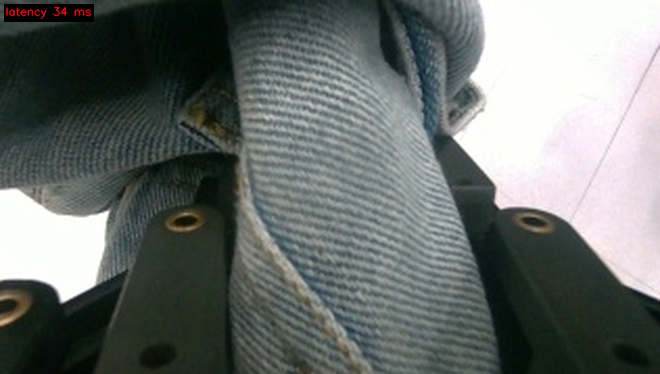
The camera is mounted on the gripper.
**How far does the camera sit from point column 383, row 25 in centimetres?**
8.0

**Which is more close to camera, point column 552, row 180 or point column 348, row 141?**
point column 348, row 141

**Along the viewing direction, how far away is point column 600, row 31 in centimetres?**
37.4

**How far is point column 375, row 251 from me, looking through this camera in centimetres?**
6.7

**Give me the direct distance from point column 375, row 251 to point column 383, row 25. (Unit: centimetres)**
4.0

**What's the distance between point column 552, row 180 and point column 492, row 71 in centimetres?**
9.2

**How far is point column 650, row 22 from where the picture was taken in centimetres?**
38.2

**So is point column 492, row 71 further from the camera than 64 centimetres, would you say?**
no

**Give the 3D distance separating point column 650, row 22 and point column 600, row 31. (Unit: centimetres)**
4.6

